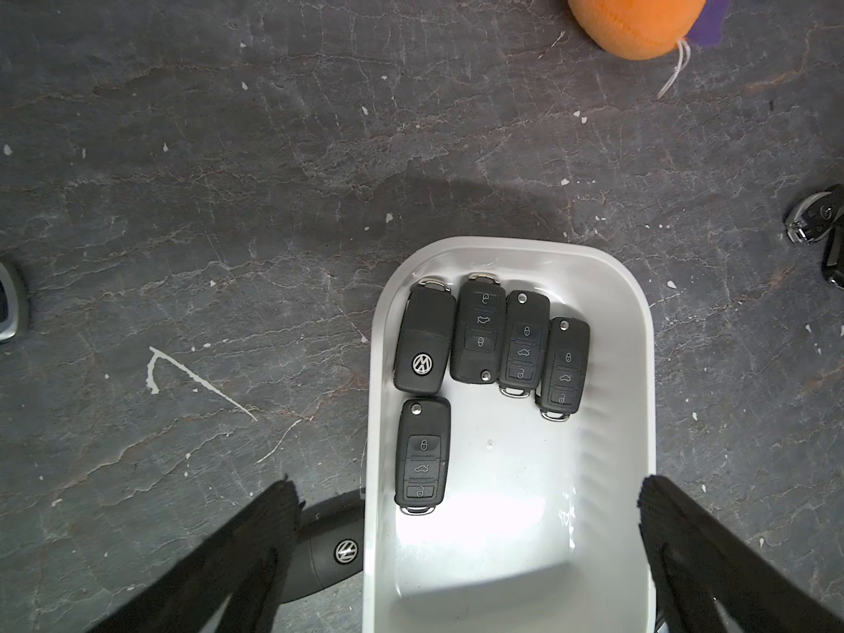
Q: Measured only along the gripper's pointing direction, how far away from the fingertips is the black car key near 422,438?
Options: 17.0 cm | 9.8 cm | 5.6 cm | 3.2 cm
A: 9.8 cm
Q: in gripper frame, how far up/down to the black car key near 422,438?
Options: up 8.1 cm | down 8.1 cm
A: down 8.1 cm
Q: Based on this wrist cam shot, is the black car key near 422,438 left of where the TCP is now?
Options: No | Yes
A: Yes
